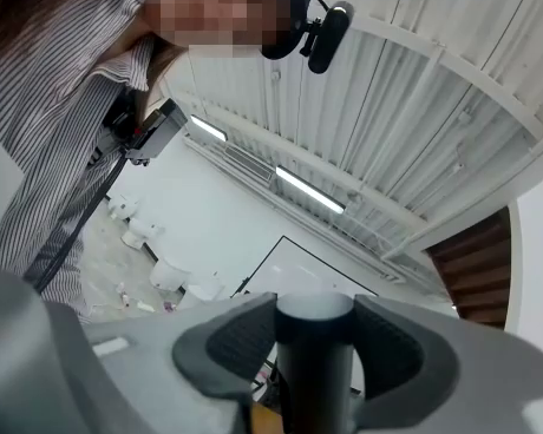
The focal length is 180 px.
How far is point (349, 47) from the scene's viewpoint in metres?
1.029

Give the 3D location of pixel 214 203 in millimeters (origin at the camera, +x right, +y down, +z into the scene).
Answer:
(-1280, -293, 4030)

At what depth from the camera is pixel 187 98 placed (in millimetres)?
3359

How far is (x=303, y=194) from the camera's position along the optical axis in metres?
3.490

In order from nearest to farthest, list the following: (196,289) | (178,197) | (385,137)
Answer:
(385,137), (196,289), (178,197)

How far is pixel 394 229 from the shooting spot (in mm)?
2307

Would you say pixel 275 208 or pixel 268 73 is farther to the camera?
pixel 275 208

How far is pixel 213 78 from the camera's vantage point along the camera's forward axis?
257.0 centimetres

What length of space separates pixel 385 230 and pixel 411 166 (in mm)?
1361

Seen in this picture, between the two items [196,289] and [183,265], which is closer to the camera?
[196,289]

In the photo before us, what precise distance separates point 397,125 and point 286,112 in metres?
1.482

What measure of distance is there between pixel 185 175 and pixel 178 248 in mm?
1851

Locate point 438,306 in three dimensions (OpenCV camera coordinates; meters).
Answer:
(3.307, 1.955, 2.452)

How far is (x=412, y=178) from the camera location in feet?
5.032

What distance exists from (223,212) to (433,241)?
3.800 m

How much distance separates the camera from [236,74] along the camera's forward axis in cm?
219.4

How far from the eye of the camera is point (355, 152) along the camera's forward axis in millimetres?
1865

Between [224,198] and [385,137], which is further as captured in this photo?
[224,198]

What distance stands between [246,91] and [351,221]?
2750 millimetres

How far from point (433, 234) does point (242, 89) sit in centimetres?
328.8

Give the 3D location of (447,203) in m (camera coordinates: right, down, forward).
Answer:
(1.933, -0.135, 1.369)

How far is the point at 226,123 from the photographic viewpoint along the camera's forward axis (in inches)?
119.23

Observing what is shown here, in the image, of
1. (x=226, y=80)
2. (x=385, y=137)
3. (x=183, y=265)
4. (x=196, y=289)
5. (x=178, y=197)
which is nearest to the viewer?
(x=385, y=137)
